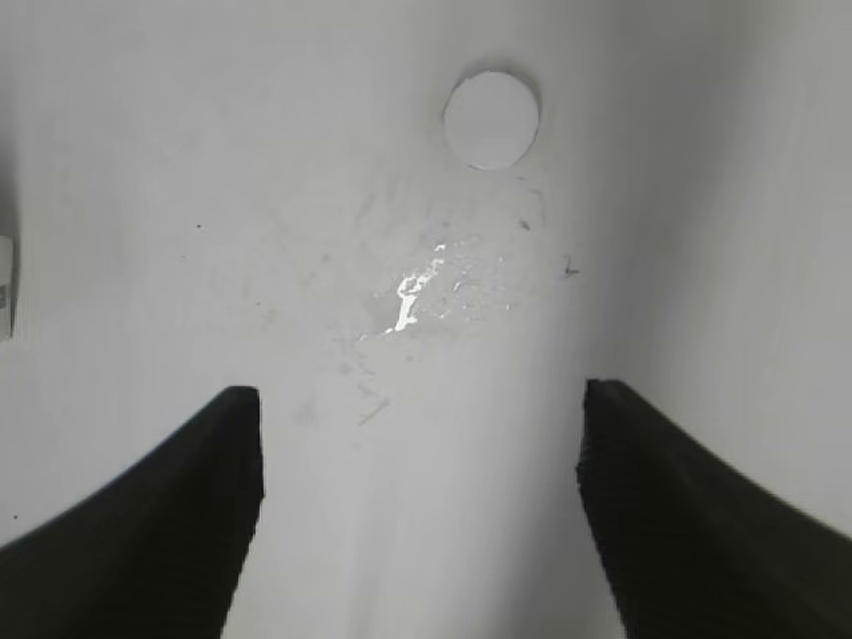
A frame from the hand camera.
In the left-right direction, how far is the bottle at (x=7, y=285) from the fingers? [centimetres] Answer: Should be 19.8 centimetres left.
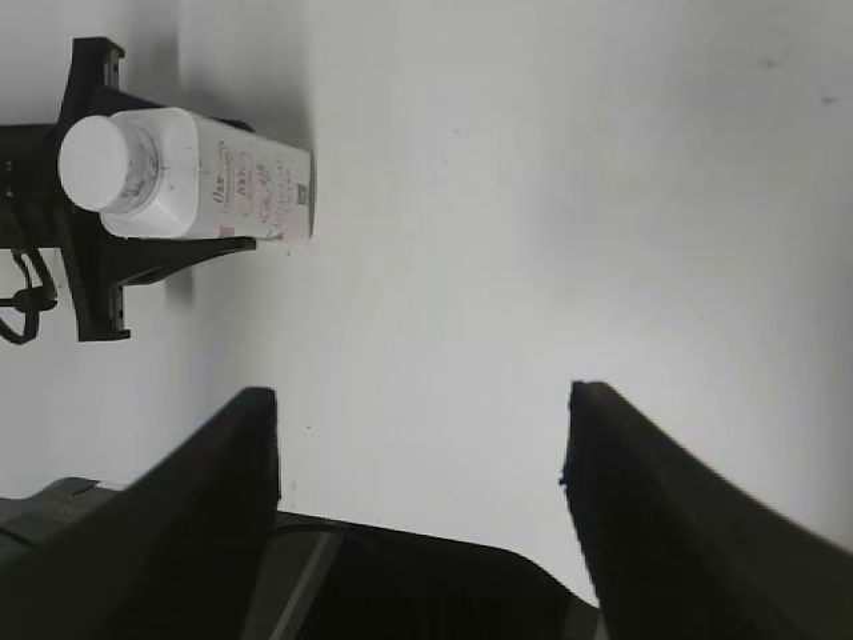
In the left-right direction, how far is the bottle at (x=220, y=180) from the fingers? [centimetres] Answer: Should be 8.7 centimetres left.
